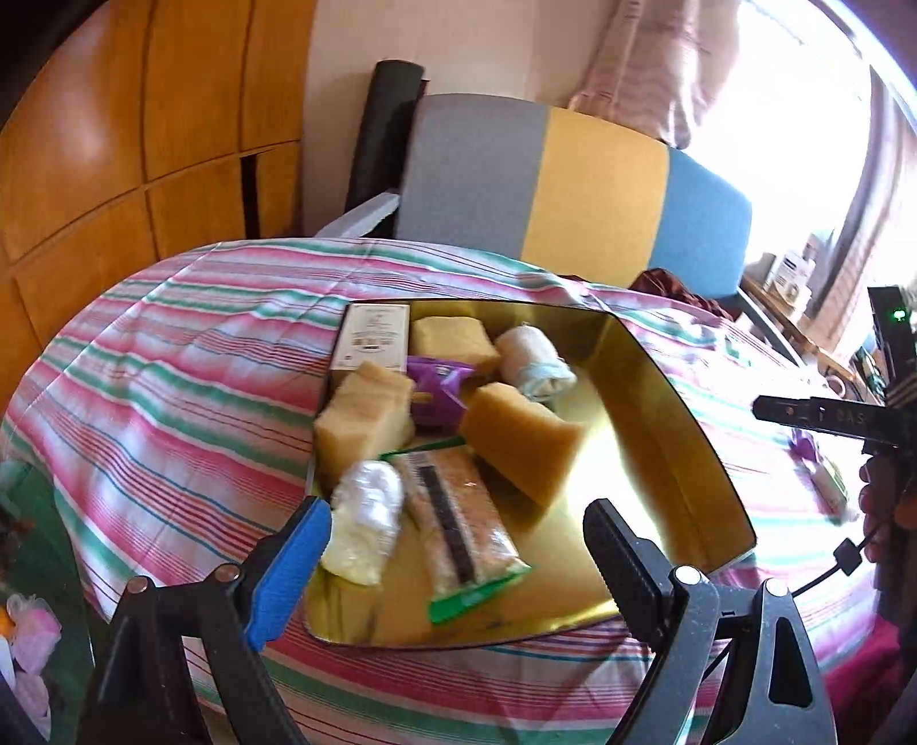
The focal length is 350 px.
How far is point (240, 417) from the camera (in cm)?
25.5
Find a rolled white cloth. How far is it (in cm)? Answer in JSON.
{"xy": [536, 364], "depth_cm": 28.2}
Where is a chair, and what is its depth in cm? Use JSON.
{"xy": [596, 189], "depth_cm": 80.0}
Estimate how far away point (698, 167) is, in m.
0.702
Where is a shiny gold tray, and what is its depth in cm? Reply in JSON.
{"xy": [648, 402], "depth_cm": 29.5}
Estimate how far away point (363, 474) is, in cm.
18.3
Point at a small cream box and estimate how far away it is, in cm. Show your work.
Position in the image: (373, 336)
Edges: (338, 335), (408, 337)
Span in the image = √((408 - 338)² + (337 - 335)²) = 70 px
Actual span ≈ 5.5 cm
Distance from the camera = focal length × actual span / span in the image = 350 × 5.5 / 70 = 27.5 cm
